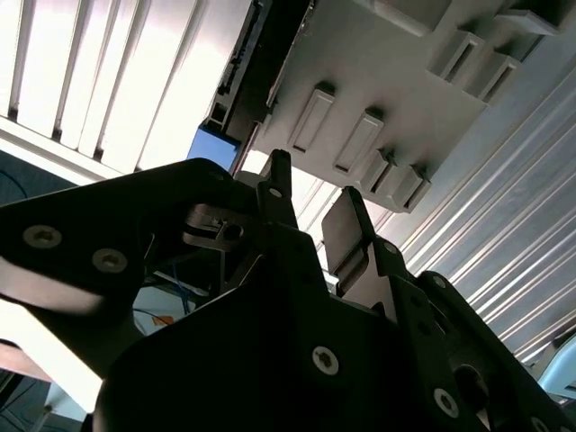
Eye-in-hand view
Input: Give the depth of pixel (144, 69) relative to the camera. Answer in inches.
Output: 11.8 in
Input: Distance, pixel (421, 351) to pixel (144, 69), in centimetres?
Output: 30.8 cm
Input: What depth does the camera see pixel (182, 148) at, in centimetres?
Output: 33.5 cm
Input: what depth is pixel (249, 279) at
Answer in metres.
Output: 0.095 m
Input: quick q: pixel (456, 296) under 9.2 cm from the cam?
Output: No
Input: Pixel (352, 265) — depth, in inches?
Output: 5.0 in
